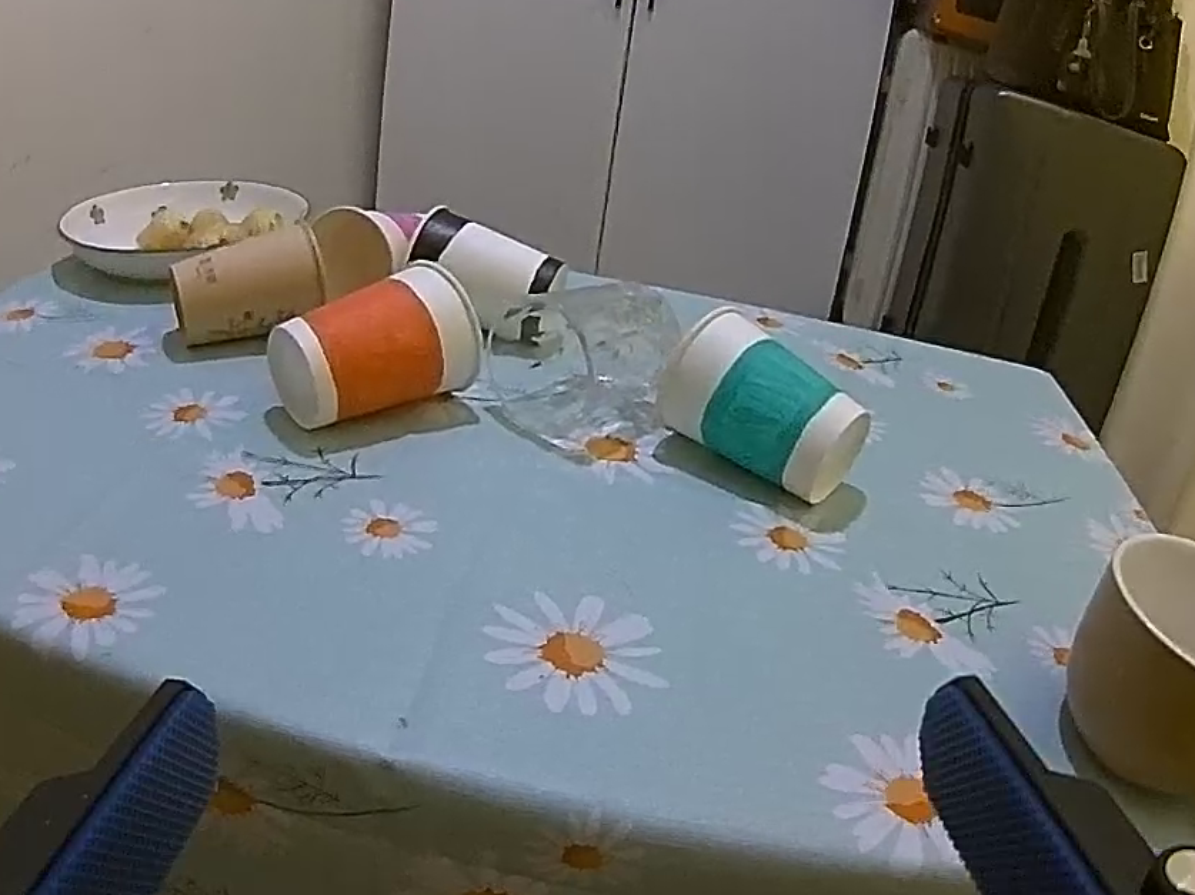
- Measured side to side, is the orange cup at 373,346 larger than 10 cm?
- no
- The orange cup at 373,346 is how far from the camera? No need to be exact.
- 42 cm
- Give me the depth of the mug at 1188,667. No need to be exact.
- 23 cm
